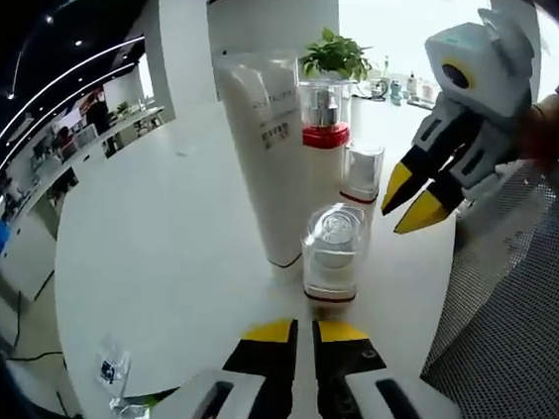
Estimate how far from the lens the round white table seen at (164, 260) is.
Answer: 9.3 in.
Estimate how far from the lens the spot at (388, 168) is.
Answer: 13.2 in.
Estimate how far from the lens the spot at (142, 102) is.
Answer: 139.1 in.
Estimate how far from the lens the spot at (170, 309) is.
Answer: 7.2 in.
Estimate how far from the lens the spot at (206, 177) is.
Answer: 14.7 in.
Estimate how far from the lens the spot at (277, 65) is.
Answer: 3.8 in.
